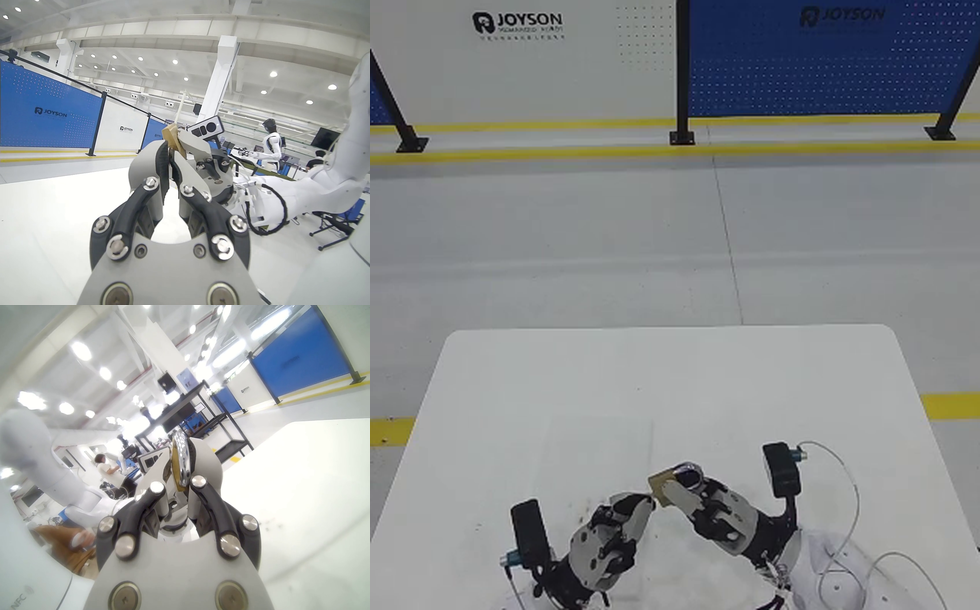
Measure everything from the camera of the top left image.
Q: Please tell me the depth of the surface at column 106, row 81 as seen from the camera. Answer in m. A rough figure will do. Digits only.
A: 7.3
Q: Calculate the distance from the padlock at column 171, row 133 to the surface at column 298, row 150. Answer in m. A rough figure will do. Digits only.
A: 8.6
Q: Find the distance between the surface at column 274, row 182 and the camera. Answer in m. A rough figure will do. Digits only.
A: 0.4
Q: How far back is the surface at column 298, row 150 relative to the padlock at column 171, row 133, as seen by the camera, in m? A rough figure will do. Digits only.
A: 6.2
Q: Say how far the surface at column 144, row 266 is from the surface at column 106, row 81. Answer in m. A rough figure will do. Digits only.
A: 9.1
